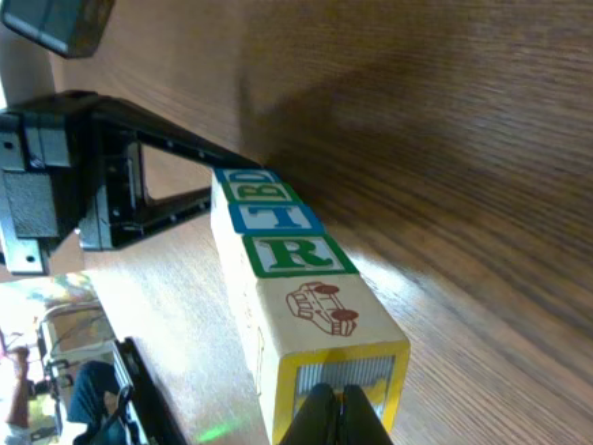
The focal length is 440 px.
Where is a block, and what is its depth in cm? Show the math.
Pixel: (257, 218)
Edge pixels: (231, 219), (317, 219)
Size in pixels = 317 - 231 = 86 px
Actual size ~ 3.0 cm
Depth = focal length * actual size / size in pixels = 440 * 3.0 / 86 = 15.3 cm
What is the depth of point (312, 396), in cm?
8.5
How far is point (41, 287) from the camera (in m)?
2.291
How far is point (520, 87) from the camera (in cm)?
11.7
